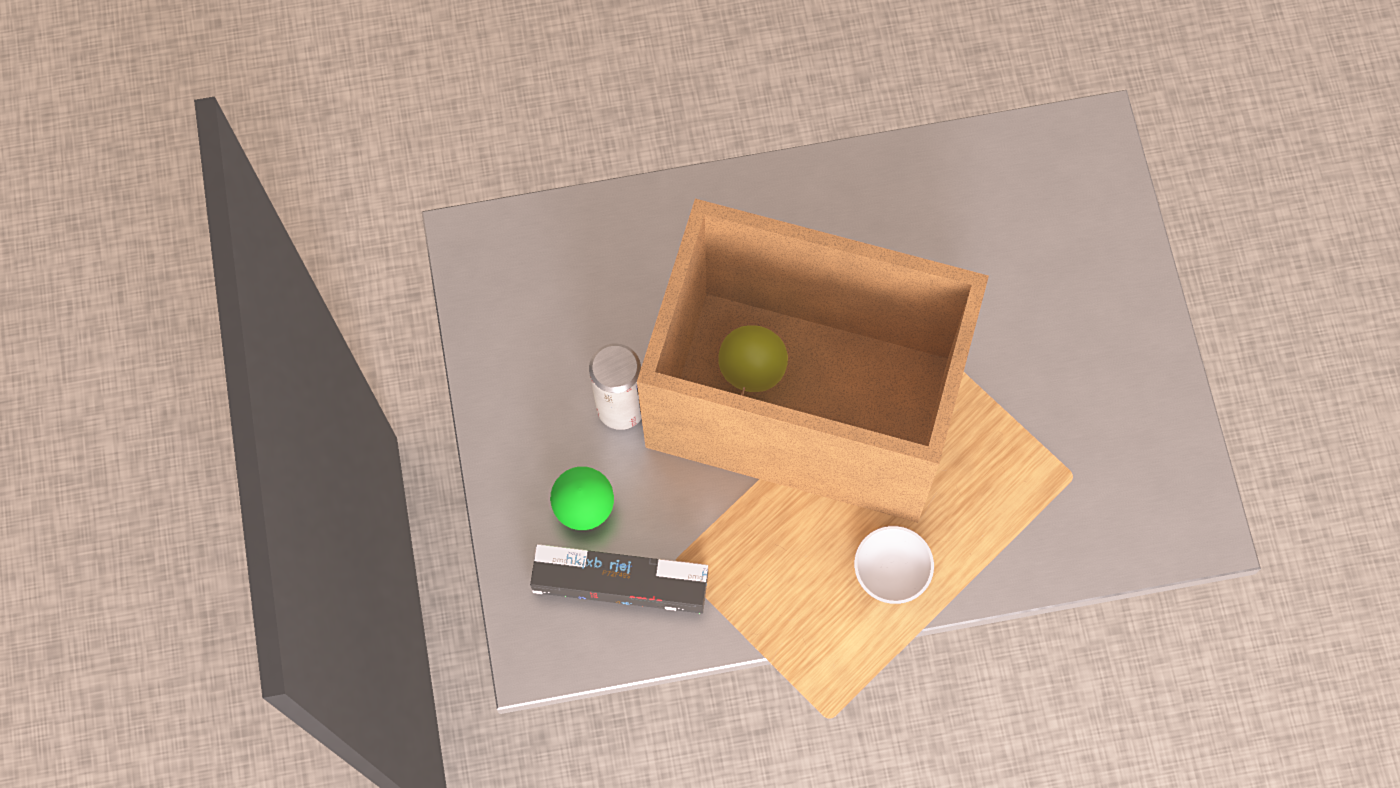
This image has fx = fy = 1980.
What's the camera depth reading for the can seen at [616, 385]?
=> roughly 2.00 m
If you measured straight from the ball seen at [582, 498] to the point at [77, 120] with a ruler, what would you get?
=> roughly 1.51 m
i need the depth for the point at [1048, 438]
=> roughly 2.12 m
What distance is the box seen at [619, 578] from the camera at?
=> roughly 2.04 m
Not the pixel distance, the real one: how far is the bowl seen at [894, 565] from the box seen at [619, 578]?
=> roughly 0.29 m
Depth reading at the bowl seen at [894, 565]?
=> roughly 2.07 m
Who is nearer to the camera, the point at [849, 127] or the point at [309, 501]?
=> the point at [309, 501]
What is the range offset of the point at [77, 120] behind the point at [588, 485]?
=> roughly 1.10 m
